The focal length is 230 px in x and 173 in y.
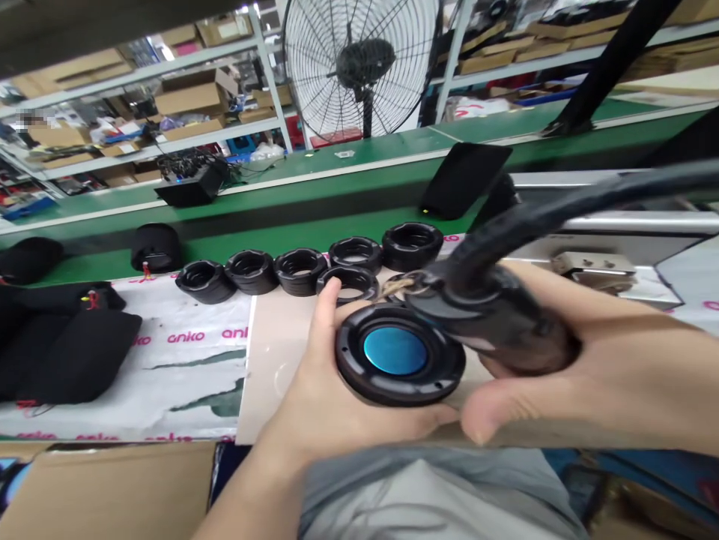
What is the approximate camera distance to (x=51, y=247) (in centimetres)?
39.8

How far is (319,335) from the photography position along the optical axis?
0.17 m

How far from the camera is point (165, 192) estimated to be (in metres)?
0.56

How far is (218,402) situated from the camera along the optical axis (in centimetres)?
25.8

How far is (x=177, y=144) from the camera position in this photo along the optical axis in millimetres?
1391

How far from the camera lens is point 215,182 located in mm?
617

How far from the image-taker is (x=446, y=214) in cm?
47.5

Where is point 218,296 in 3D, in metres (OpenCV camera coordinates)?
(-0.230, 0.060, 0.343)

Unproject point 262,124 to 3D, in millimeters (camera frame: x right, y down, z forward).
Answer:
(-623, -1270, 1401)

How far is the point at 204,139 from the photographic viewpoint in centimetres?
141.1

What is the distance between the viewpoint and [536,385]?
13.2cm
